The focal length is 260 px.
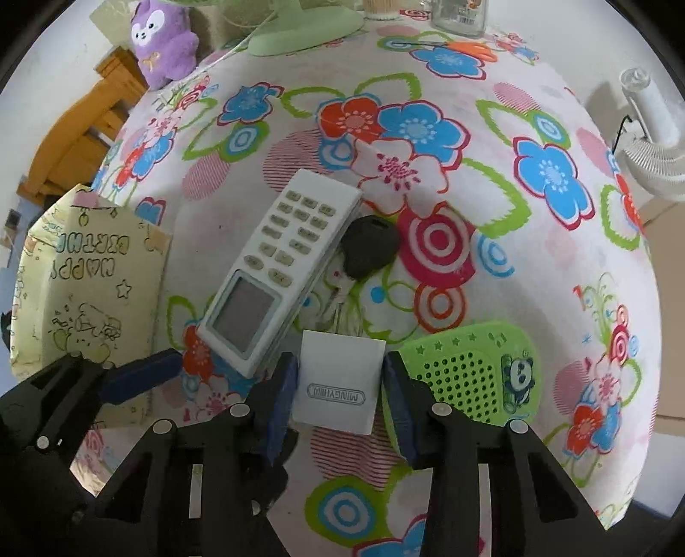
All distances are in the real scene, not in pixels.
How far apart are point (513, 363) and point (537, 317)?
0.114ft

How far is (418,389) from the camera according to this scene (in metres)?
0.090

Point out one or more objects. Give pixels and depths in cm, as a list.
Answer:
- floral tablecloth (535,266): 13.1 cm
- small white box (338,381): 11.3 cm

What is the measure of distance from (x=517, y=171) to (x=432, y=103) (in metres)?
0.091

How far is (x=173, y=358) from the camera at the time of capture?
13.0 centimetres

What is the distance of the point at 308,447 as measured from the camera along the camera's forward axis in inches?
5.23

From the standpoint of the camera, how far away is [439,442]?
0.219 feet

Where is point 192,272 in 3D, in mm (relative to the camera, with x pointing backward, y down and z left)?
(-171, -15, 108)

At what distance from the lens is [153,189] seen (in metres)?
0.207

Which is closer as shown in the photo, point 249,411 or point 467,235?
point 249,411

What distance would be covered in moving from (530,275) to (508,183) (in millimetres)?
67

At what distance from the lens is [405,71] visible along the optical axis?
18.5cm

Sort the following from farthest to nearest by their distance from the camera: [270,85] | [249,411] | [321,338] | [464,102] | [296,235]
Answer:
[270,85], [464,102], [296,235], [321,338], [249,411]

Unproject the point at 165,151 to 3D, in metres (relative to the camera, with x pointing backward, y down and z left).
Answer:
(-0.221, -0.163, 0.201)

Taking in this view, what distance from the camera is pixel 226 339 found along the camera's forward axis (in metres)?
0.136

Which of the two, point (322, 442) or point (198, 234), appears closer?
point (322, 442)

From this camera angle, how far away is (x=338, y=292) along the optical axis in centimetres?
14.9

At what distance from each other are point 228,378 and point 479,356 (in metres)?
0.147
